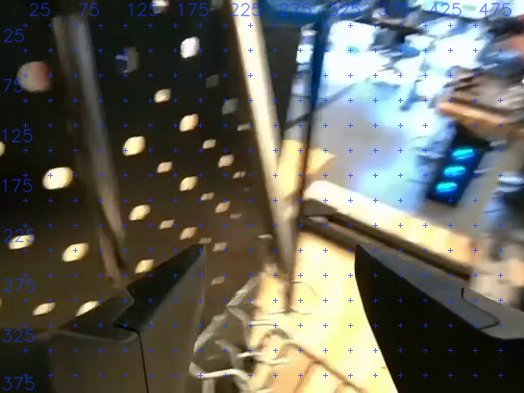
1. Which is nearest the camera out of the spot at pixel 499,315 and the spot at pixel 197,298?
the spot at pixel 499,315
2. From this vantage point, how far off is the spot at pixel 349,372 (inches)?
14.9 inches
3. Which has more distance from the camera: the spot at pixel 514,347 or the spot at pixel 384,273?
the spot at pixel 384,273
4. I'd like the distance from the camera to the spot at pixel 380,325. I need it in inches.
3.4 inches
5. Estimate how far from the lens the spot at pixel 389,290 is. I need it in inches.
3.2 inches
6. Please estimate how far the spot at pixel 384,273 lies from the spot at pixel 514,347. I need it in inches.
1.4 inches
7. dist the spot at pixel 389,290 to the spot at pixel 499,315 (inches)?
0.9 inches
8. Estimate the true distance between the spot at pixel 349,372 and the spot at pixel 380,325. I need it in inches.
13.2 inches
